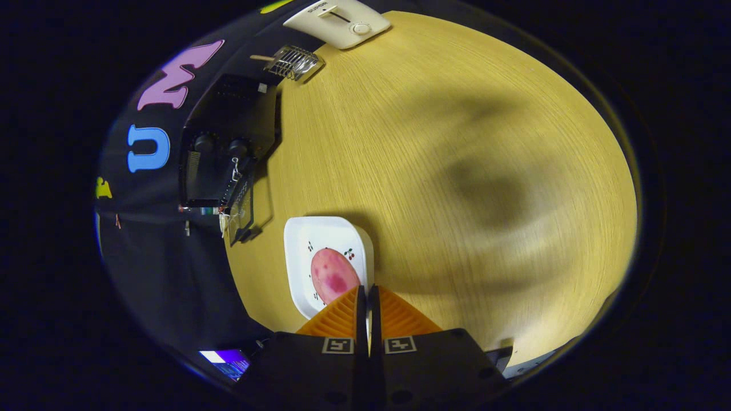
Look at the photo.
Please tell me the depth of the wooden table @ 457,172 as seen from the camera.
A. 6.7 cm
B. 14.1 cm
B. 14.1 cm
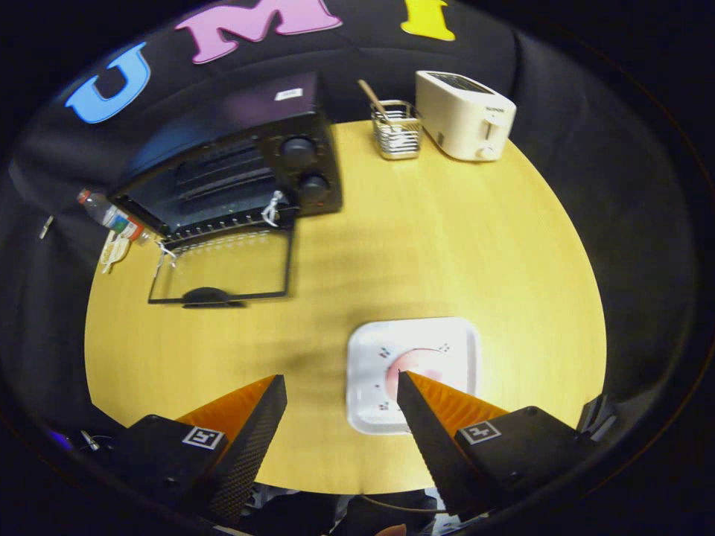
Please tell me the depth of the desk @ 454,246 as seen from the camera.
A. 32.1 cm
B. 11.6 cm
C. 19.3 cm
A. 32.1 cm
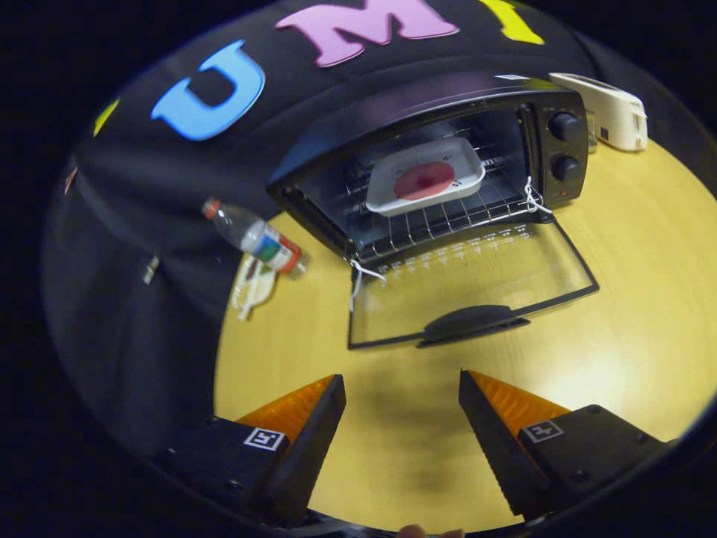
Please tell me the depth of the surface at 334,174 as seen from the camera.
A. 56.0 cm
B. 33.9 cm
B. 33.9 cm
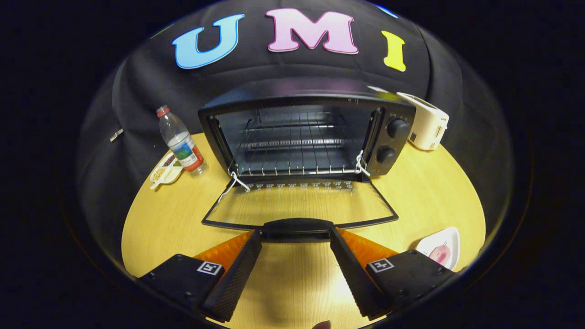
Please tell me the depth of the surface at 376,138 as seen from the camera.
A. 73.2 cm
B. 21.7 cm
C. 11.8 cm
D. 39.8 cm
B. 21.7 cm
